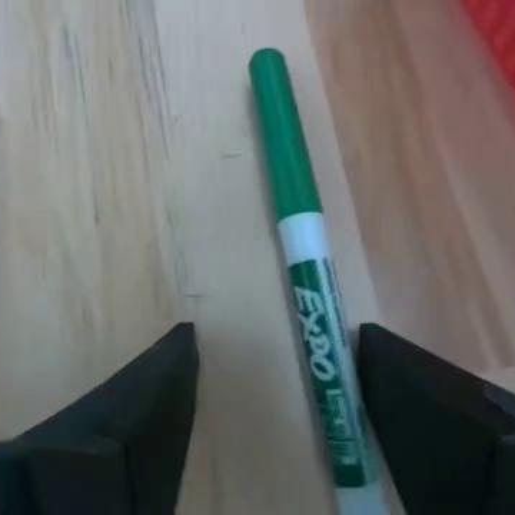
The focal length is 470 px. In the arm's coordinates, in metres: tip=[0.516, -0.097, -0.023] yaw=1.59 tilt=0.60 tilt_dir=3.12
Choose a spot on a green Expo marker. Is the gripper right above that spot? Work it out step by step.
Green Expo marker: pixel (305, 286)
Going straight down, the gripper lands at: (275, 338)
Error right in the image ≈ 0.003 m
Error up in the image ≈ 0.009 m
Image right, in the arm's axes = (cos(yaw), sin(yaw)) = (cos(1.59), sin(1.59)) = (-0.019, 1.000)
Image up, in the arm's axes = (-sin(yaw), cos(yaw)) = (-1.000, -0.019)
Move = error right × image right + error up × image up = 0.003 × (-0.019, 1.000) + 0.009 × (-1.000, -0.019) = (-0.009, 0.003) m
Goal = tip + move = (0.516, -0.097) + (-0.009, 0.003) = (0.507, -0.094) m
Distance to move = √((-0.009)² + 0.003²) = 0.009 m
Lined up (within 0.02 m)? 0.009 < 0.02, so yes
